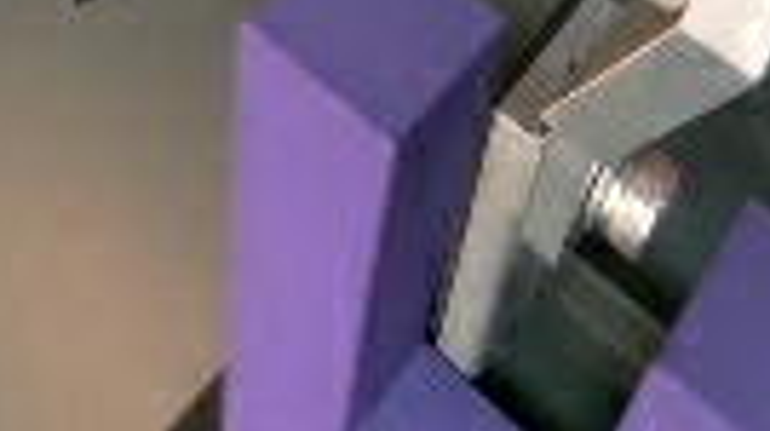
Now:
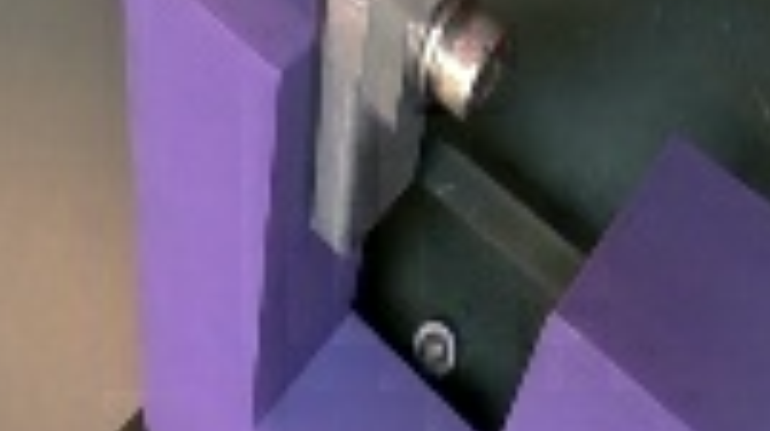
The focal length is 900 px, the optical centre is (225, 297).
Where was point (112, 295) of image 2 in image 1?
[149, 307]
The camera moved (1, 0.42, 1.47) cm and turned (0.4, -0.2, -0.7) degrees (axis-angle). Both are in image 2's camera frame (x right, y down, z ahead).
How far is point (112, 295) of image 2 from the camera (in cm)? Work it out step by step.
In image 1: (149, 307)
Lens distortion: small
Corrected for the turn = (149, 307) rotated by (-0.4, 0.2, 0.7) degrees = (152, 312)
Shift in x = 152 - 112 = 40 px
Pixels from centre = 152 - 225 = -73 px
Depth = (focal length × move right - pixels from centre × move ahead) / shift = (900 × 1 - (-73) × 1.47) / 40 = (900 - (-107.31)) / 40 = 1007.31 / 40 = 25.2 cm
